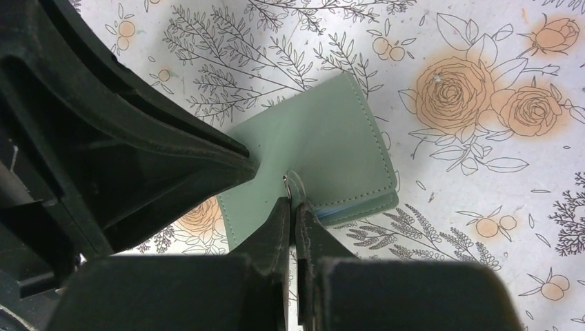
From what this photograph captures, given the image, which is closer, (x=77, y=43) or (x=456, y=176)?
(x=77, y=43)

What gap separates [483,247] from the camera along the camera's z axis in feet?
0.55

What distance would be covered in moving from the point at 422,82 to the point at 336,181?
3.02 inches

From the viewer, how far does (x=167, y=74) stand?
0.20 m

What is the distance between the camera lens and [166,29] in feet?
0.64

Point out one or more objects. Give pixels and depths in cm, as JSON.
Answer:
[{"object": "floral table cover", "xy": [483, 41], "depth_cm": 16.0}]

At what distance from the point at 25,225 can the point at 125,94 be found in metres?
0.05

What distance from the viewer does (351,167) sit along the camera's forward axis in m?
0.15

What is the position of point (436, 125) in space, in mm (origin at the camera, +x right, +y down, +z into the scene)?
(80, -24, 168)

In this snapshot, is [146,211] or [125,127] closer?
[125,127]

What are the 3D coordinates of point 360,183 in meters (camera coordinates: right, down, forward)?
(0.032, 0.007, 0.148)

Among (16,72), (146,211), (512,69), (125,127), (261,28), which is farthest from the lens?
(261,28)

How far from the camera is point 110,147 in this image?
0.10 meters

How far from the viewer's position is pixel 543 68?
155 millimetres

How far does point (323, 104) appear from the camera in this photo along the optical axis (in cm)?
16.3

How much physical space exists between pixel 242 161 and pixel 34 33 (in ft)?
0.33

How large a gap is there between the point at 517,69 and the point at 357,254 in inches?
5.28

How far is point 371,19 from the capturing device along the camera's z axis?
0.17 meters
